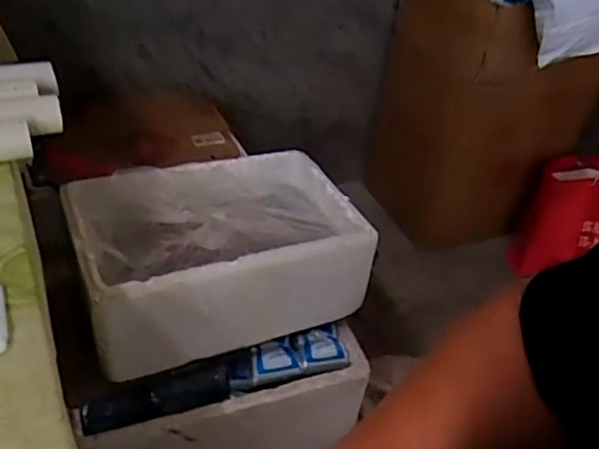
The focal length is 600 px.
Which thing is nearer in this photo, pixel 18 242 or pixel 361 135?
pixel 18 242

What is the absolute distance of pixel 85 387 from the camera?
0.810m

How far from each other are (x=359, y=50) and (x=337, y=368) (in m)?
0.746

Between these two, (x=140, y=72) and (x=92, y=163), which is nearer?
(x=92, y=163)

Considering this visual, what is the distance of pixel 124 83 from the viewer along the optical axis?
1.164 m

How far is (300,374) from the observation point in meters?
0.928

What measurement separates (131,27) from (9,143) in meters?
0.598

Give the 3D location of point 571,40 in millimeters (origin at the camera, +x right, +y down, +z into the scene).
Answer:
(546, -368, 1213)

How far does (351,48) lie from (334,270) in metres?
0.661

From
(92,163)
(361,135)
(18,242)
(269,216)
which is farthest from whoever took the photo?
(361,135)

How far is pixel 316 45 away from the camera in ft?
4.249

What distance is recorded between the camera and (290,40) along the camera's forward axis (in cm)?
122.9

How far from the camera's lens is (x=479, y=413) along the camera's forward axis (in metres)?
0.341

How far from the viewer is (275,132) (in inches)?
58.74

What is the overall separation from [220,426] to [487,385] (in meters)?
0.584

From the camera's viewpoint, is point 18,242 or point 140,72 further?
point 140,72

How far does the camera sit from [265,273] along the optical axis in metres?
0.799

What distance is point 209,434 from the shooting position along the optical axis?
2.803 ft

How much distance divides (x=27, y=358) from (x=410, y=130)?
1453 mm

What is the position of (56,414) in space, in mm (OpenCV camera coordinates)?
(-159, 124, 396)

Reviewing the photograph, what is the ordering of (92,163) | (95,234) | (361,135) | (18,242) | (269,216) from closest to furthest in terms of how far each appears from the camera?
(18,242), (95,234), (269,216), (92,163), (361,135)

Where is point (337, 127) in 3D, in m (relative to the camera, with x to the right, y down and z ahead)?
(0.104, -0.262, 1.639)

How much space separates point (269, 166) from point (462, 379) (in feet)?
2.311
